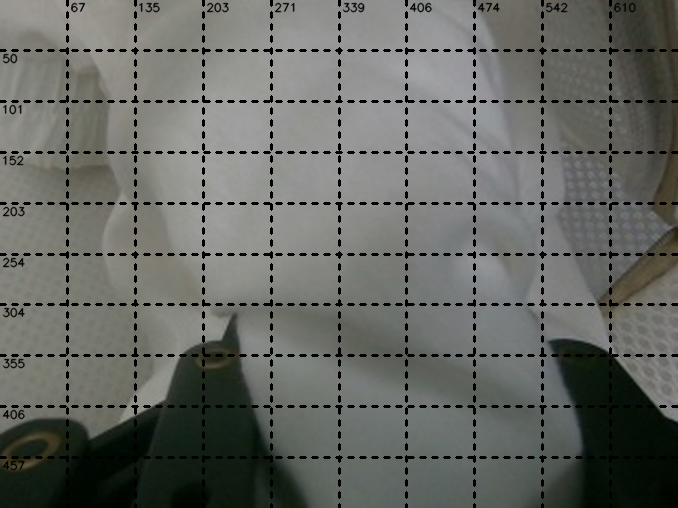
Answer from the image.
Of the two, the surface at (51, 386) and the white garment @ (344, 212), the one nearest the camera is the white garment @ (344, 212).
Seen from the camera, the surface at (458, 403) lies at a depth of 0.071 m.
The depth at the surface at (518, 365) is 0.071 m.
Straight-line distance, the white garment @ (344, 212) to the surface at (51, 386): 0.121 m.
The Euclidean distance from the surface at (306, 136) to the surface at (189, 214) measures 0.028 m.
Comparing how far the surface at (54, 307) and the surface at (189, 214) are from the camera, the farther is the surface at (54, 307).
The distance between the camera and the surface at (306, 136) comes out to 0.085 m.
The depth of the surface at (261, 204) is 0.084 m.
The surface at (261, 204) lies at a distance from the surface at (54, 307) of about 0.112 m.
